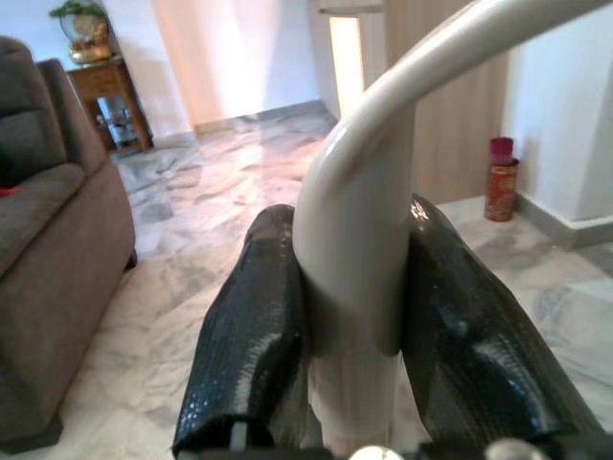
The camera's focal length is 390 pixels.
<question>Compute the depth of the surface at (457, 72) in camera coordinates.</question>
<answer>8 cm</answer>
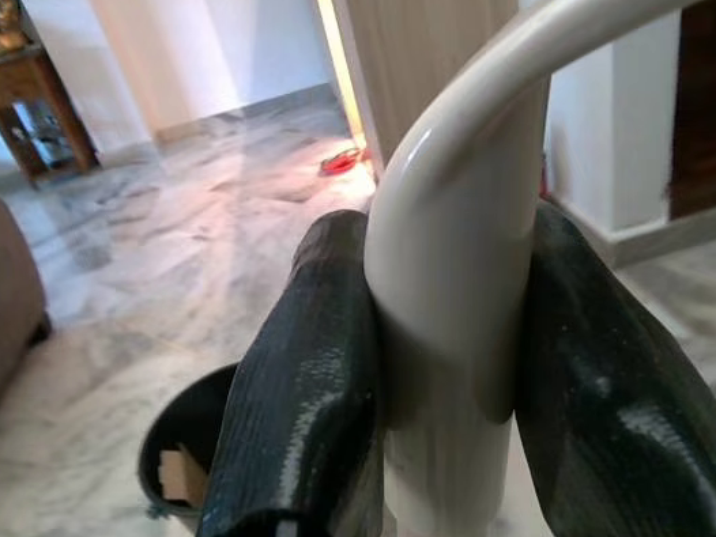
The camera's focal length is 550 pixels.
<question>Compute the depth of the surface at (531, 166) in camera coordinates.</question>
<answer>6 cm</answer>
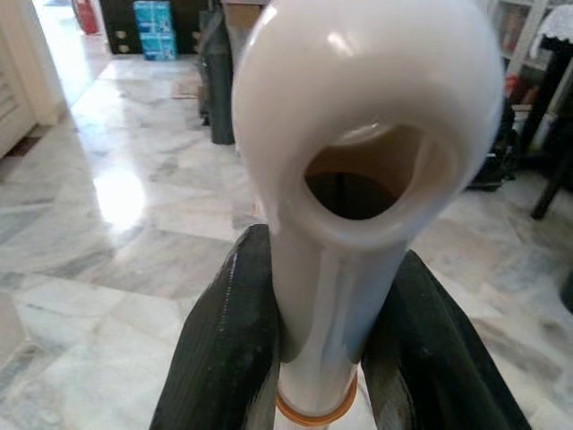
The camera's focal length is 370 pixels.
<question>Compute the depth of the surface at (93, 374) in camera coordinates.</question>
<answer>89 cm</answer>
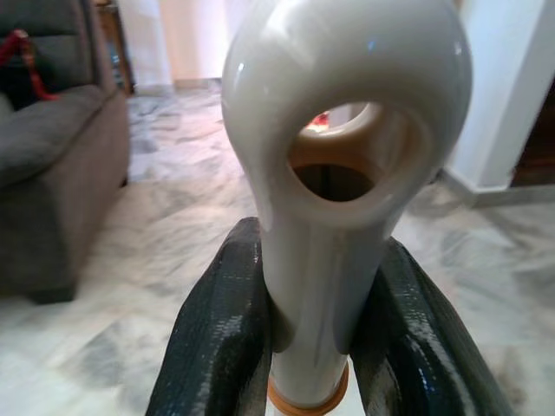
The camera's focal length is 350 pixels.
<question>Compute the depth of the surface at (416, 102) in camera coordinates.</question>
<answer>6 cm</answer>
